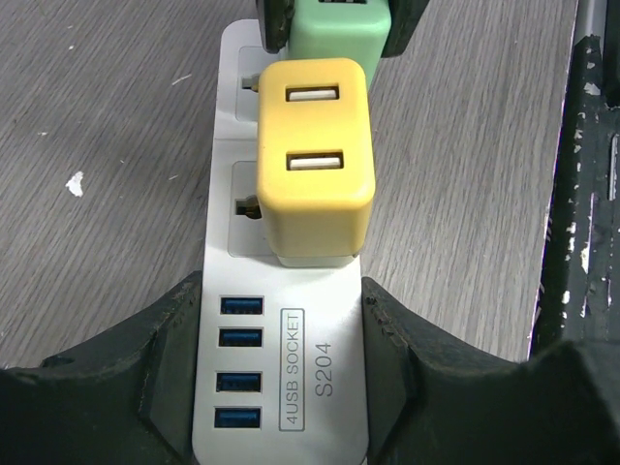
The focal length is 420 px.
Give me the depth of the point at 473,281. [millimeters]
Estimated at 175 mm.

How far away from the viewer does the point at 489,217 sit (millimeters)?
Estimated at 187 mm.

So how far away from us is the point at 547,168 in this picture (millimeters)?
I'd estimate 202 mm.

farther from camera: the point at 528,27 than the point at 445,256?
Yes

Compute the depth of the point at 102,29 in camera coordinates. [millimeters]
Looks like 185 mm.

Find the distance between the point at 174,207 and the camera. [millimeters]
162 mm from the camera.

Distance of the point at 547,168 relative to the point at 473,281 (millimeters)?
Somewhere around 73 mm.

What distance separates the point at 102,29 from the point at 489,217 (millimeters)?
193 mm or so.

